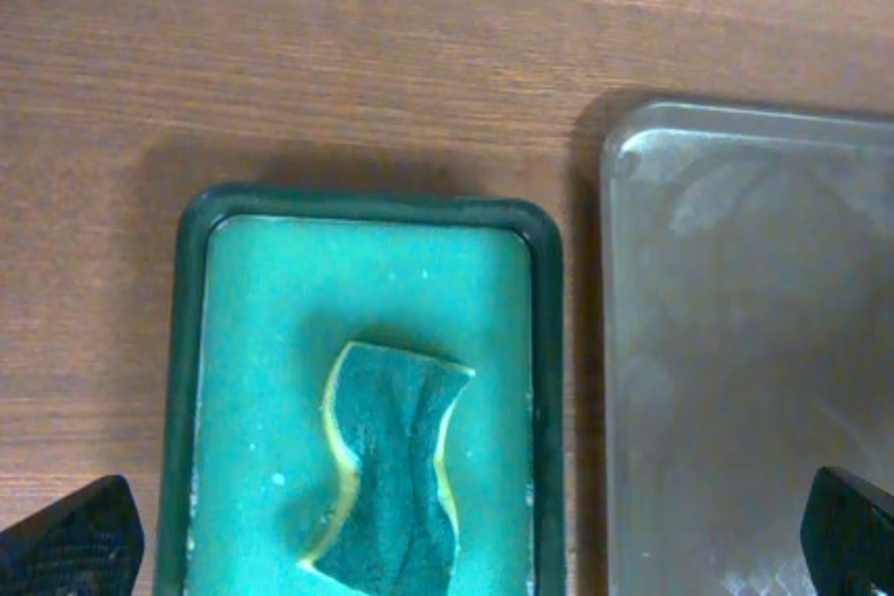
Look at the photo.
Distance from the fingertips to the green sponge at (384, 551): 24.7 cm.
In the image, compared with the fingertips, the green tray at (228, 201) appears higher.
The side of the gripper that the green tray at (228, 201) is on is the left.
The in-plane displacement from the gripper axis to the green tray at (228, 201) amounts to 12.6 cm left and 4.5 cm down.
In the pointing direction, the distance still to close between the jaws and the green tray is 25.1 cm.
